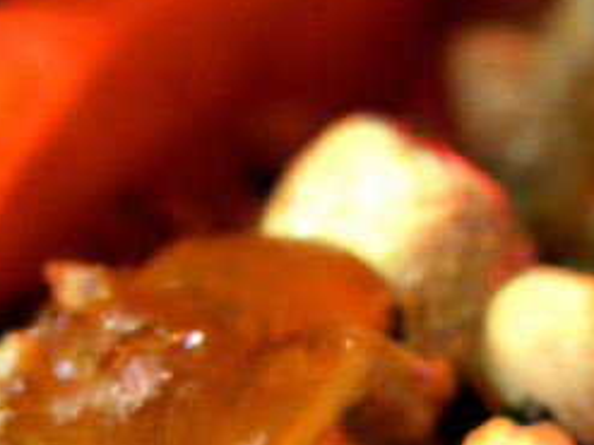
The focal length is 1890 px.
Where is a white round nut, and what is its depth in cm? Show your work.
Pixel: (405, 224)
Edges: (304, 150), (494, 289)
Span in the image = √((494 - 304)² + (289 - 150)²) = 235 px
Physical span ≈ 1.5 cm
Depth = focal length · physical span / span in the image = 1890 · 1.5 / 235 = 12.1 cm
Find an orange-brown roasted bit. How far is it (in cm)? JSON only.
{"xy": [200, 369], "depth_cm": 10.5}
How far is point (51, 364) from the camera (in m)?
0.107
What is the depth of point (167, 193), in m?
0.134
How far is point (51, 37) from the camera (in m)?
0.119
